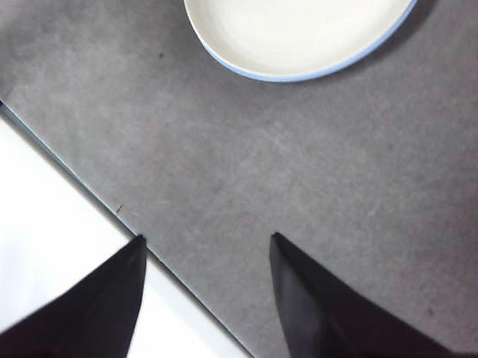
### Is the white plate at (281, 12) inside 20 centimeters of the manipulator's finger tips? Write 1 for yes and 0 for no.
0

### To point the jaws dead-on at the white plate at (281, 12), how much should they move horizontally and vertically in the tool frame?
right: 6.6 centimeters and up: 6.2 centimeters

